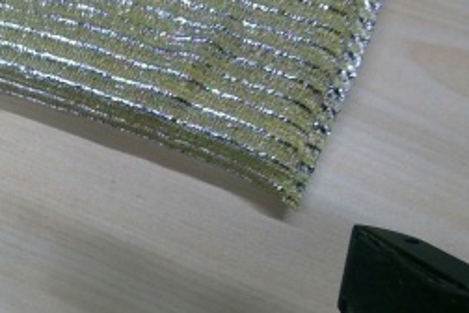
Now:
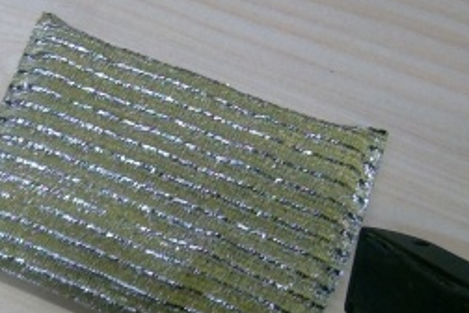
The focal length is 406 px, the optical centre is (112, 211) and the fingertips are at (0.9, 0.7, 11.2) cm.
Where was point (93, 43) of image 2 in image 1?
out of view
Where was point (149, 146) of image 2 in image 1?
out of view
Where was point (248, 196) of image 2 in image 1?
out of view
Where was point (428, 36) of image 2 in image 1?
out of view
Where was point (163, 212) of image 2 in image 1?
[167, 12]
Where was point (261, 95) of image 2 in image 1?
out of view
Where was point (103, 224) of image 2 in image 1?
[107, 26]
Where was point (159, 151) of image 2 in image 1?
out of view
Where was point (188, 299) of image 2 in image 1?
[194, 92]
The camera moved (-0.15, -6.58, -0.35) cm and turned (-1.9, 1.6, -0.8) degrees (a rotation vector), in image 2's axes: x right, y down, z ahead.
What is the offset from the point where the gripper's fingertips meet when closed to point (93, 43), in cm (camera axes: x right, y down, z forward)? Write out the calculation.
In image 1: out of view, so can't triangulate
Estimated depth ≈ 13.9 cm
Right of the camera = (x - centre x) * depth / focal length = (93 - 112) * 13.9 / 406 = -0.7 cm
Down from the camera = (y - centre y) * depth / focal length = (43 - 211) * 13.9 / 406 = -5.8 cm
Offset = (right, down, depth) - fingertips = (-0.7, -5.8, 13.9) - (0.9, 0.7, 11.2) = (-1.6, -6.5, 2.7) cm
If I closed now, would that point be between the fingertips? no
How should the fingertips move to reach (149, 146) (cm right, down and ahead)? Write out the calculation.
In image 1: out of view, so can't triangulate
Estimated depth ≈ 13.0 cm
Right of the camera = (x - centre x) * depth / focal length = (149 - 112) * 13.0 / 406 = 1.2 cm
Down from the camera = (y - centre y) * depth / focal length = (146 - 211) * 13.0 / 406 = -2.1 cm
Offset = (right, down, depth) - fingertips = (1.2, -2.1, 13.0) - (0.9, 0.7, 11.2) = (0.3, -2.8, 1.8) cm
If I closed now, would that point be between the fingertips? no
